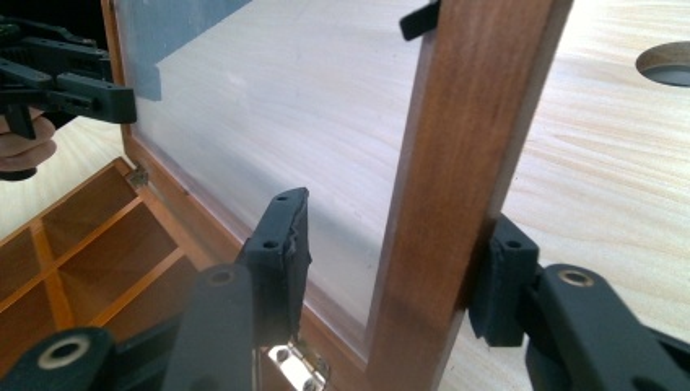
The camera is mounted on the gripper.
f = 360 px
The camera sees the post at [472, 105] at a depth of 62 millimeters.
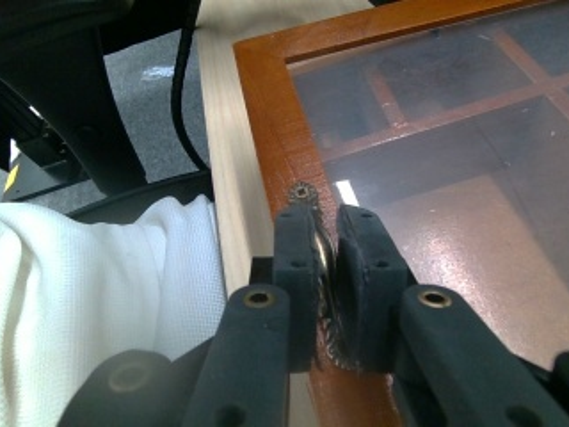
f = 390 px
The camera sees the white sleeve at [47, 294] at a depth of 250 millimeters.
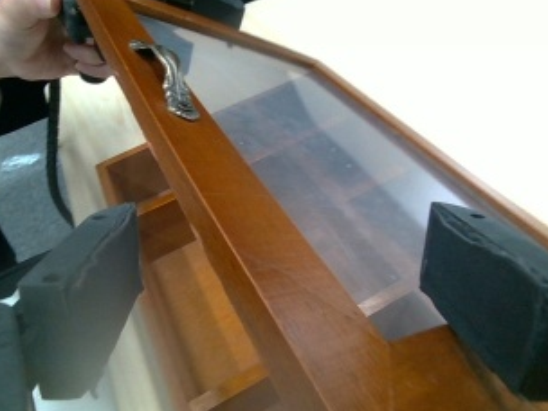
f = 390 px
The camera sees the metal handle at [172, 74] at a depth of 156 millimeters.
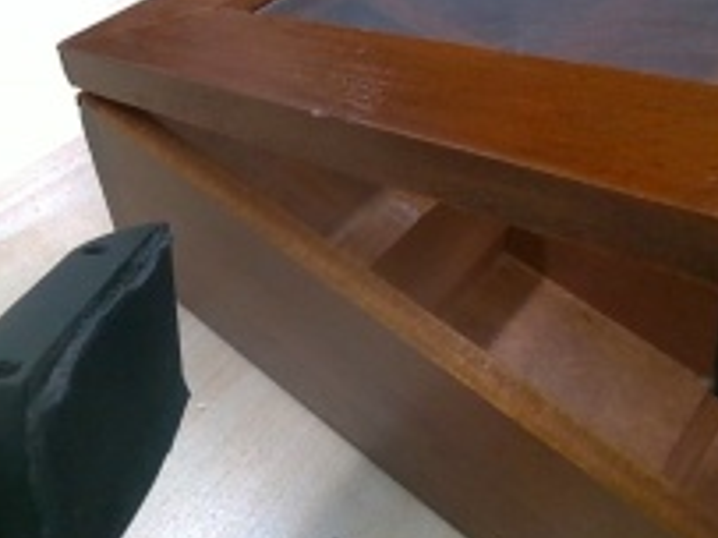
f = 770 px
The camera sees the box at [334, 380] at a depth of 150 millimeters.
